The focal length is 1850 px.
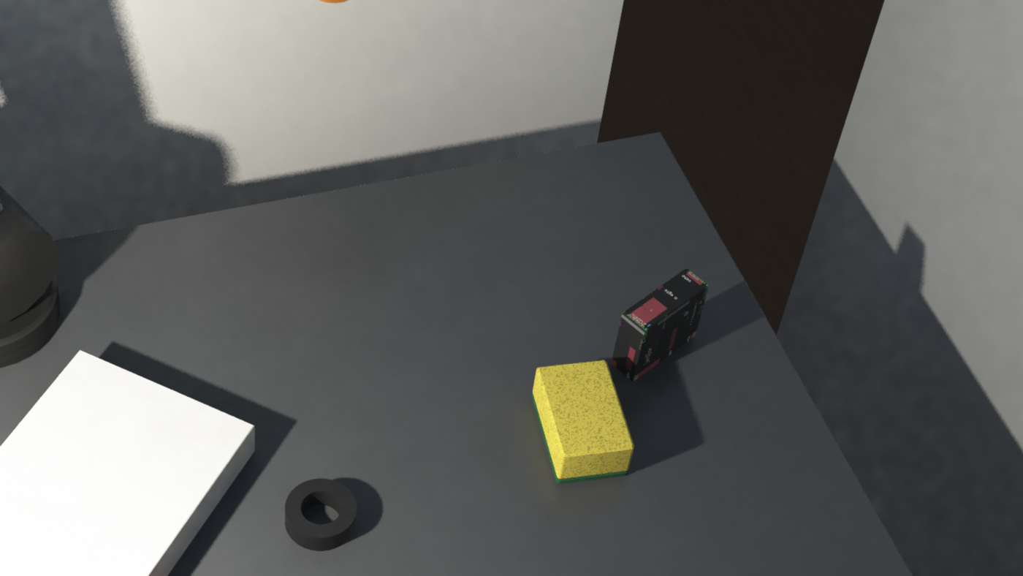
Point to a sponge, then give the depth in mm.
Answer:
(582,422), 1526 mm

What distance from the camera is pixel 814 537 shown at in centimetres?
152.1

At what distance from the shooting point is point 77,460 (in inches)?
57.27

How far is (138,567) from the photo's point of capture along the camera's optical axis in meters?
1.40

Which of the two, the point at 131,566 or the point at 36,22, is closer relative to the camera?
the point at 131,566

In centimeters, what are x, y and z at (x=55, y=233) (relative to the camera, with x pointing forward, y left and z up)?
(185.3, 45.7, 5.5)

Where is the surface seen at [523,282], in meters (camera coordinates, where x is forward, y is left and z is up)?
(1.676, -0.011, 0.005)

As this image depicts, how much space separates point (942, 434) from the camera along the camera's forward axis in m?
1.87

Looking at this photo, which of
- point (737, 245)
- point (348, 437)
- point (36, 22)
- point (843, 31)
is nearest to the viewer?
point (348, 437)

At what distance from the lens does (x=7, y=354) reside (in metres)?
1.54

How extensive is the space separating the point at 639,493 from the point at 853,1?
1.63 metres

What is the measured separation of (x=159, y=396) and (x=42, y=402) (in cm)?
9.3

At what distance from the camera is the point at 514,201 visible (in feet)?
5.72

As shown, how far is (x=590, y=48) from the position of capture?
6.297 feet

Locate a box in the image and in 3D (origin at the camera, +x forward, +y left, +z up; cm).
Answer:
(659,324), at (157.4, -12.6, -3.1)

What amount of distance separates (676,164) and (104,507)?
669mm

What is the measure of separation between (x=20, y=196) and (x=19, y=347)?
0.30 metres

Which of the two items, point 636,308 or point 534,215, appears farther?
point 534,215

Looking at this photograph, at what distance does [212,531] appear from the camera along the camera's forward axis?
57.69 inches
